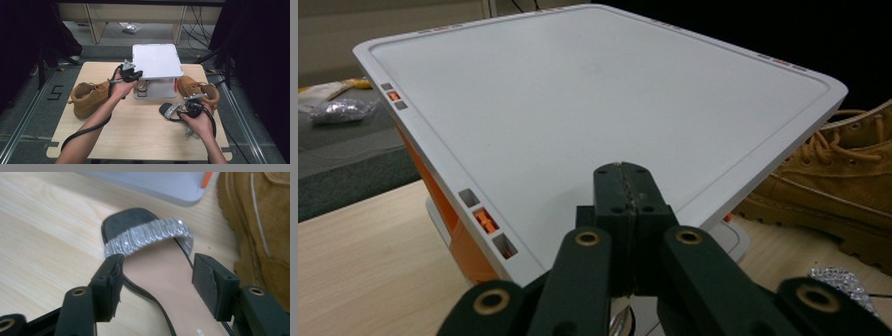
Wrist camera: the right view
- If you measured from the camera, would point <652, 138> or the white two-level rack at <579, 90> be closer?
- Point <652, 138>
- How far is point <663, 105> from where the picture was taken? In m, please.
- Around 0.170 m
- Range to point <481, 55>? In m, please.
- Around 0.212 m
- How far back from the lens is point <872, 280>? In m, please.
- Around 0.288 m
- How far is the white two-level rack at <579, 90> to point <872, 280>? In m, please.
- Around 0.332 m
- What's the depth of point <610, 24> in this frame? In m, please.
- Around 0.273 m
